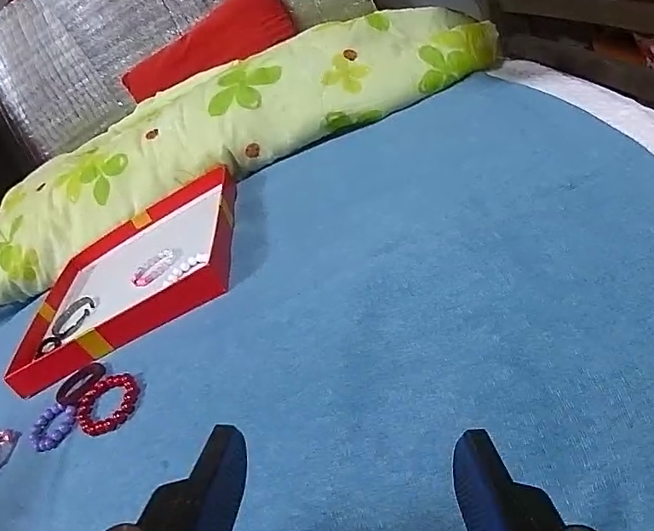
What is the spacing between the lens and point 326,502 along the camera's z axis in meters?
0.239

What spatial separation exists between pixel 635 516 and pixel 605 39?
41.93 inches

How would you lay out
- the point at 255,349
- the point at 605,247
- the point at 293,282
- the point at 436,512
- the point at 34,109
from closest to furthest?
1. the point at 436,512
2. the point at 605,247
3. the point at 255,349
4. the point at 293,282
5. the point at 34,109

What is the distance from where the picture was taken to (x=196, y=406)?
333mm

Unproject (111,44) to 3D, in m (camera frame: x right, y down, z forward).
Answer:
(-0.534, -0.555, 1.145)

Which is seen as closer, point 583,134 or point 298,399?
point 298,399

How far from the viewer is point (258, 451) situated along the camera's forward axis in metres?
0.280

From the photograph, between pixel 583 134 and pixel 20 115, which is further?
pixel 20 115

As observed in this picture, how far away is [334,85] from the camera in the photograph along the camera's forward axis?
0.629 m

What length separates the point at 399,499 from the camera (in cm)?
22.5

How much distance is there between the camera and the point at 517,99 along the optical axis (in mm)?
525

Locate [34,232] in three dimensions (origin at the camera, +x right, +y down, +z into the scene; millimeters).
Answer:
(-434, -55, 691)

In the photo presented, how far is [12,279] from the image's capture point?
697 mm

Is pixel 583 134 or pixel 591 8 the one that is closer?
pixel 583 134

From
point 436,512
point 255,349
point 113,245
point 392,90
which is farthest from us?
point 113,245

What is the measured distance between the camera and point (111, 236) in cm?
67.9

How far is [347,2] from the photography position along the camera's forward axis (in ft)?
3.626

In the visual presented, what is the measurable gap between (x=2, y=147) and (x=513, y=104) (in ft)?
4.311

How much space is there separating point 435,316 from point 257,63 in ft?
1.650

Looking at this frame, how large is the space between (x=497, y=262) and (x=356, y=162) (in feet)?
0.894

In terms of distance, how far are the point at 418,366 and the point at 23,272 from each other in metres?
0.657

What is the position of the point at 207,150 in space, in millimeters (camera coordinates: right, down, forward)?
(-152, -147, 643)

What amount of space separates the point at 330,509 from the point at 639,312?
191mm
